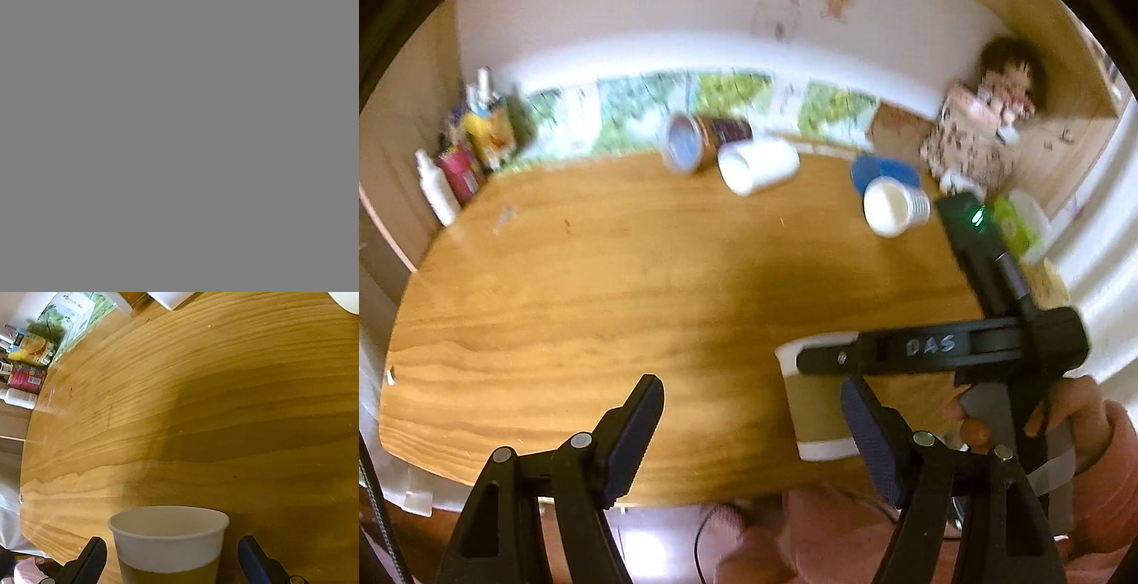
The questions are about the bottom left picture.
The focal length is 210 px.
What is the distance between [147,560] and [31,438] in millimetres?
483

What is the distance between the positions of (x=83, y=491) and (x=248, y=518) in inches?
7.59

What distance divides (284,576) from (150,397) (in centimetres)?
17.8

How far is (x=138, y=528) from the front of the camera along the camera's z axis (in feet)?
0.360

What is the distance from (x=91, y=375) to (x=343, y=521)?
1.085 feet

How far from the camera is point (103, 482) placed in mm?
209

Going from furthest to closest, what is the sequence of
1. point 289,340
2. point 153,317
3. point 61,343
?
point 61,343
point 153,317
point 289,340

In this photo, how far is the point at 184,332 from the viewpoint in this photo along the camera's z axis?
0.645ft

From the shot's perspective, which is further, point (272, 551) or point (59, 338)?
point (59, 338)

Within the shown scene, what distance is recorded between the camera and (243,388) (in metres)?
0.147

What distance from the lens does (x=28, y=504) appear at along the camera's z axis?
0.363m

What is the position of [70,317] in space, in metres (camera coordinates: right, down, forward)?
(-0.264, -0.323, 0.421)

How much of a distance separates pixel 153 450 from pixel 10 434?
0.476 metres

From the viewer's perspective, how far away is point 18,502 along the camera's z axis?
47.1cm

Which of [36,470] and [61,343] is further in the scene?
[61,343]

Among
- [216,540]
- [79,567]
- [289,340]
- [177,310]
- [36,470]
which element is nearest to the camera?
[79,567]

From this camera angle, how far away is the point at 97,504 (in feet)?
0.683

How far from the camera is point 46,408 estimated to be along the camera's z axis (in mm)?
388

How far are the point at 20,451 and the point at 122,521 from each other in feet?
1.970

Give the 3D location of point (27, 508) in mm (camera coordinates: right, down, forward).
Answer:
(-344, 139, 364)

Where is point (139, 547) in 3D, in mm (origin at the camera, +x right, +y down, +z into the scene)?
(-18, 47, 82)

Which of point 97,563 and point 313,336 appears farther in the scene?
point 313,336

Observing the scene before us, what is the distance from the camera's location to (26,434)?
45.6cm
